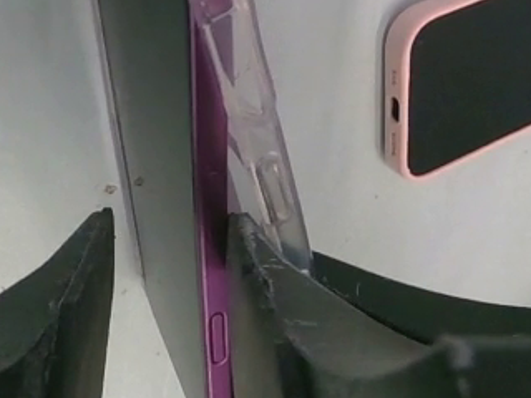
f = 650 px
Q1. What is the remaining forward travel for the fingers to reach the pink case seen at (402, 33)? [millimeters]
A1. 100 mm

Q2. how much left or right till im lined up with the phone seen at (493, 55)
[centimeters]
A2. right by 12.8 cm

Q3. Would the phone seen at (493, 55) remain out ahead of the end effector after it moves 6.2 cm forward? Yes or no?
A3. yes

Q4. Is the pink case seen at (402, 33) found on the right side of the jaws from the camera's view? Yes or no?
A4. yes

